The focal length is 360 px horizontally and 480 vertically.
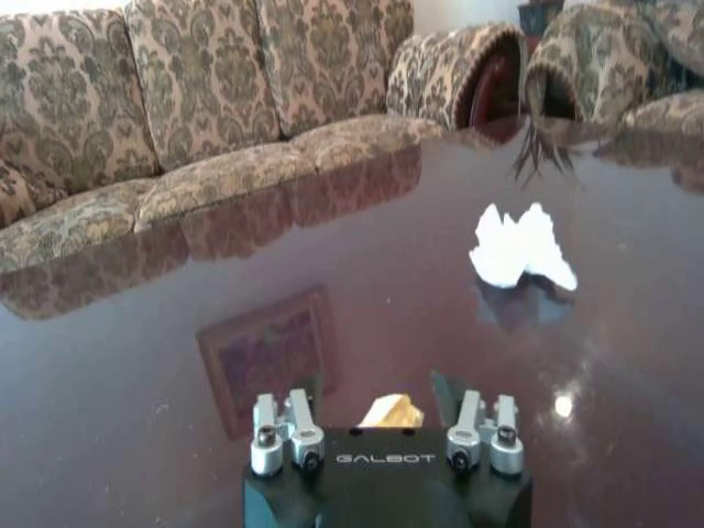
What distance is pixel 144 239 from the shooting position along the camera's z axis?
26.56 inches

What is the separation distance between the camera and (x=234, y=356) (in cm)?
33.8

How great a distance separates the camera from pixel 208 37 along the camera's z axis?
1.52m

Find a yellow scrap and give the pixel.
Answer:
(391,413)

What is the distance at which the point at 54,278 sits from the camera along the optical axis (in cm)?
58.9

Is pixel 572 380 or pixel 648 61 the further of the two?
pixel 648 61

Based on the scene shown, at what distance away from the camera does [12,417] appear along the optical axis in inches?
12.84

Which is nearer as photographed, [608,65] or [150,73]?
[608,65]

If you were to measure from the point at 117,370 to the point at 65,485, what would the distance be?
117 mm

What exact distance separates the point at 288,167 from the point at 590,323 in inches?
39.83

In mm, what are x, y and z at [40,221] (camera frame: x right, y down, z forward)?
(-945, -109, 1064)

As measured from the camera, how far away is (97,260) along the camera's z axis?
24.75 inches

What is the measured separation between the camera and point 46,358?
0.40 meters

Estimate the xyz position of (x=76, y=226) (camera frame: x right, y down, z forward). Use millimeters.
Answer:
(-813, -97, 1034)

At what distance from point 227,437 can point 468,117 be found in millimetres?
1278

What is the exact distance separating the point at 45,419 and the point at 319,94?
1527 millimetres

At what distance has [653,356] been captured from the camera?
0.24 meters

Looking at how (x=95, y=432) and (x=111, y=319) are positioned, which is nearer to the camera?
(x=95, y=432)
